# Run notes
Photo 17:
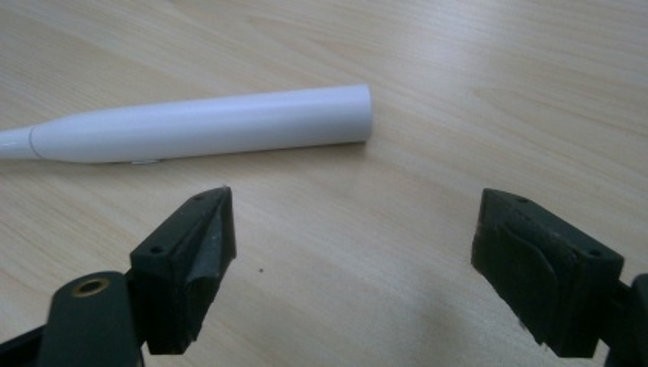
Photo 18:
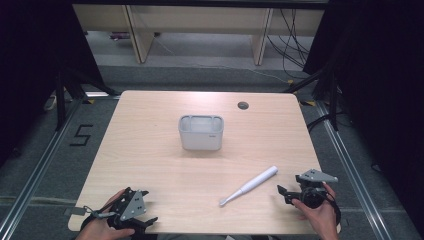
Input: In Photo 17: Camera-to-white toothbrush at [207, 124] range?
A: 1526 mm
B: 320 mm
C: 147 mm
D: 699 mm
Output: C
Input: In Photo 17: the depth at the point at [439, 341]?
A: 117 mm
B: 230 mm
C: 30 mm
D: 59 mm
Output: A
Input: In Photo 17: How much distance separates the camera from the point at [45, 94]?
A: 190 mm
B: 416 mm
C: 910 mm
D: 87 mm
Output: A
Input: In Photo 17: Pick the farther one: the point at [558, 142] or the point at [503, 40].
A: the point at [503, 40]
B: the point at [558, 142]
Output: A
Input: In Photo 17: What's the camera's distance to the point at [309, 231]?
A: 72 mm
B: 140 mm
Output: B
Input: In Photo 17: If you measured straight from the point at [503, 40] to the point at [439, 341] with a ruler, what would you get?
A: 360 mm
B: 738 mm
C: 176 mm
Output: C
